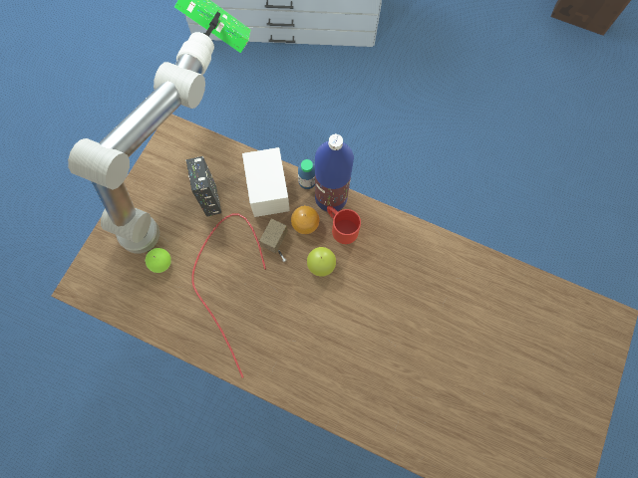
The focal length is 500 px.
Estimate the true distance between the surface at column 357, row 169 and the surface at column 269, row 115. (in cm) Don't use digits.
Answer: forty-eight centimetres
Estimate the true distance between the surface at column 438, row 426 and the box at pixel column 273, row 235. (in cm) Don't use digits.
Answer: sixty-one centimetres
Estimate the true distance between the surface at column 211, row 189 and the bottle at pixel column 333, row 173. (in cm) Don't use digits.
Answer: thirty-one centimetres
